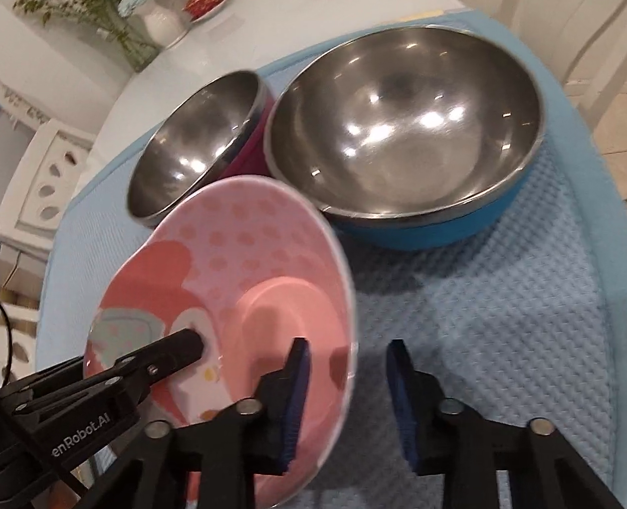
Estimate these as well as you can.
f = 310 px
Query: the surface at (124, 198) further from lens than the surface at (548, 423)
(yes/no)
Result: Yes
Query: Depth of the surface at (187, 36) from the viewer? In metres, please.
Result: About 0.592 meters
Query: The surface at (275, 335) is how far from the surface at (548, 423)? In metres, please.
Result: About 0.137 meters
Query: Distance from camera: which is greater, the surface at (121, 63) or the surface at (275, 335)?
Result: The surface at (121, 63)
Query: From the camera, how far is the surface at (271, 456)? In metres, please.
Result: About 0.061 meters
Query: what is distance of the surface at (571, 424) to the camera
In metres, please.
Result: About 0.087 meters
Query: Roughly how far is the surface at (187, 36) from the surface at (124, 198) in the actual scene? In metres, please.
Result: About 0.560 meters
